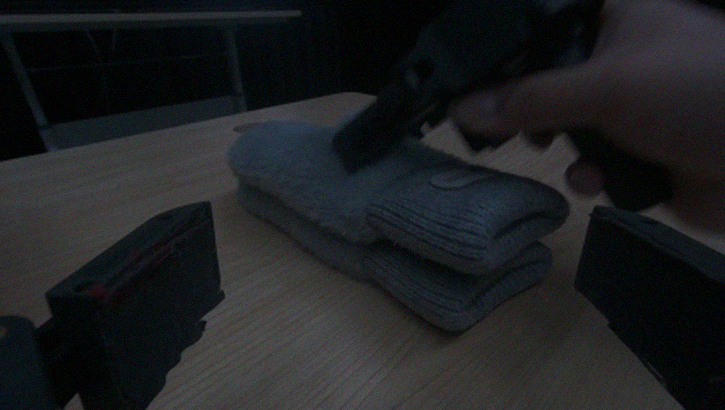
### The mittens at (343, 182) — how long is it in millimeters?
201 mm

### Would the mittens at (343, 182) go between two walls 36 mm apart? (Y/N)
N

